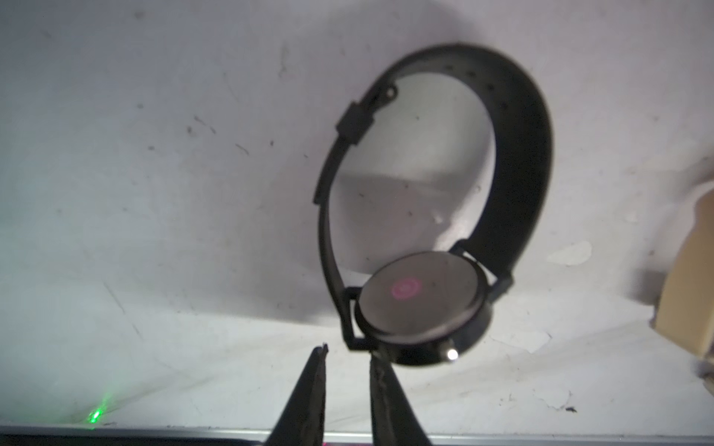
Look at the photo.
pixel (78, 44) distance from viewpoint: 6 cm
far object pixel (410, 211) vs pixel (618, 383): Pixel (618, 383)
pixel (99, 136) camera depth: 7 cm
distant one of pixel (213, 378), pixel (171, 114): Pixel (213, 378)
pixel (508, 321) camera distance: 11 cm
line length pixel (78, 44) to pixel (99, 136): 2 cm
